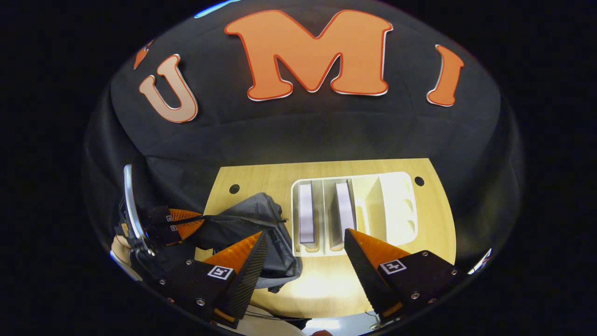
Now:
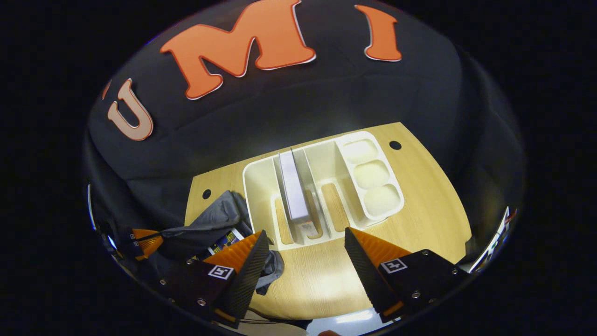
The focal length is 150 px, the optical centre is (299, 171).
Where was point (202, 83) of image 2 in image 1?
[269, 86]
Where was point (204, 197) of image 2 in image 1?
[231, 191]
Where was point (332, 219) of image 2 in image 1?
hidden
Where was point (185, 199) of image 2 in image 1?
[208, 188]
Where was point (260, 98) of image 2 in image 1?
[322, 116]
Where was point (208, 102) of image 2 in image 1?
[268, 107]
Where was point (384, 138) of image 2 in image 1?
[412, 173]
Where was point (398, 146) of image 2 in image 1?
[421, 183]
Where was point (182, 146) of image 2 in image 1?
[223, 140]
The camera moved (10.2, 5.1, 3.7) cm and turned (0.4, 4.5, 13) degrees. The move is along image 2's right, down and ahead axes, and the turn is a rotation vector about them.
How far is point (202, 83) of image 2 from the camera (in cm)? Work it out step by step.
In image 1: (269, 86)
Lens distortion: too large to triangulate
Depth by eye ≈ 25.6 cm
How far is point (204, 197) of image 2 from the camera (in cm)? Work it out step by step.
In image 1: (231, 191)
Lens distortion: too large to triangulate
Depth by eye ≈ 59.7 cm
